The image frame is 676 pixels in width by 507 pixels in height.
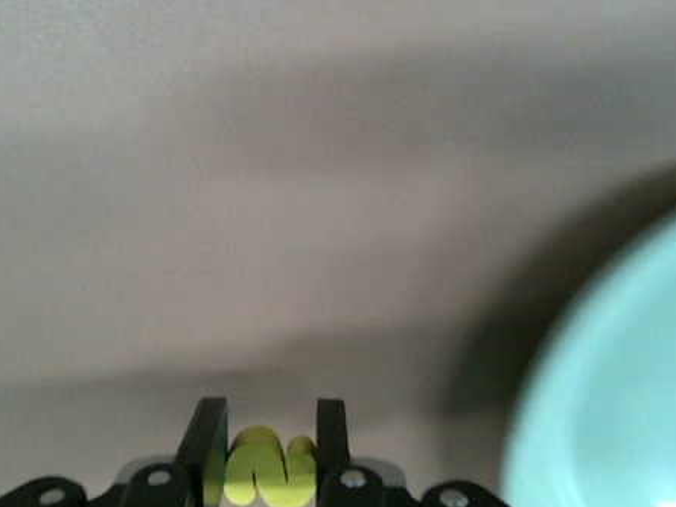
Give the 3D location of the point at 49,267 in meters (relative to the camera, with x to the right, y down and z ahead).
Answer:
(-0.086, 0.004, 0.171)

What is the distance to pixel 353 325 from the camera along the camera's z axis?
0.184 meters

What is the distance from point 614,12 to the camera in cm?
15.8

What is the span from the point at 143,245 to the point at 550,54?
127mm

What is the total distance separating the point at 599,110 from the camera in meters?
0.166

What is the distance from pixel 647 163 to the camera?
0.566 feet

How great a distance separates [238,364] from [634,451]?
0.134m

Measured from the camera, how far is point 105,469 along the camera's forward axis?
19.6 centimetres

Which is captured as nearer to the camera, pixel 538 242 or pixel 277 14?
pixel 277 14

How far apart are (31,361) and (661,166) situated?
7.83 inches

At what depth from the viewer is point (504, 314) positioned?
18.6cm

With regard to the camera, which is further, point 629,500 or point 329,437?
point 629,500

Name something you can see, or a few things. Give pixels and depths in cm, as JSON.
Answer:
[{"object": "small yellow letter", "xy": [267, 472], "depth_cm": 14.4}]

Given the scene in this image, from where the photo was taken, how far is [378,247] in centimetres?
17.6

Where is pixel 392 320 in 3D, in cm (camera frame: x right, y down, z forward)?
(1.6, 2.0, 18.4)

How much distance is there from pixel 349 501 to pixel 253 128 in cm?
9.8

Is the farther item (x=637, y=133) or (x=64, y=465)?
(x=64, y=465)

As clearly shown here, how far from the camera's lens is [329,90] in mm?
160
